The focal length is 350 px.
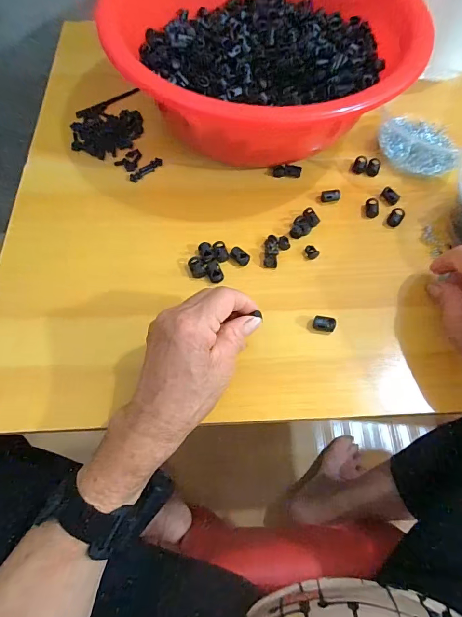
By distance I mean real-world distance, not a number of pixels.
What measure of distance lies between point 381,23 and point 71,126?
384 mm

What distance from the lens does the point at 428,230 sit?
1.234 feet

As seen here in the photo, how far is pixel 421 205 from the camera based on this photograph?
393 millimetres

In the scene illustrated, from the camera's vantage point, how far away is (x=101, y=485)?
235 millimetres

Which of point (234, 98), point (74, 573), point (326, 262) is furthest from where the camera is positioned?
point (234, 98)

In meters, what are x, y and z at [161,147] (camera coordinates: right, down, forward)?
(-0.082, -0.190, 0.420)

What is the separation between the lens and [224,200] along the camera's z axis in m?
0.400

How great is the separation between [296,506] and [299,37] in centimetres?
69.8

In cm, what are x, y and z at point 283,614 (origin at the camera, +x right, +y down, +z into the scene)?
(4.1, 23.7, 27.5)

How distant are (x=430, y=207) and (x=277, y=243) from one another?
0.593 ft

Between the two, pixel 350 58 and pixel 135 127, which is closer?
pixel 350 58

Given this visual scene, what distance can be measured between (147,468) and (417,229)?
0.355 metres

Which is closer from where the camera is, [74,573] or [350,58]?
[74,573]

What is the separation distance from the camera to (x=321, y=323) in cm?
32.9

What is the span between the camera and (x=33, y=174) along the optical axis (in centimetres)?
39.9

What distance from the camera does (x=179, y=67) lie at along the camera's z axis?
38.6cm

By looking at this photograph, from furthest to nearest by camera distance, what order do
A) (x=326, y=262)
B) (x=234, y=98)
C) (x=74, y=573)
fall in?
(x=234, y=98) → (x=326, y=262) → (x=74, y=573)

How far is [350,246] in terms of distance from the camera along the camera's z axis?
374mm

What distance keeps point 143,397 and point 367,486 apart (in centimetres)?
49.6

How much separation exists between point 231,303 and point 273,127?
0.659 feet

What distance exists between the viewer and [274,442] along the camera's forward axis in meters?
0.742

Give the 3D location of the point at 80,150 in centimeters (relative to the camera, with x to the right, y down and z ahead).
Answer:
(-17.9, -18.8, 42.4)
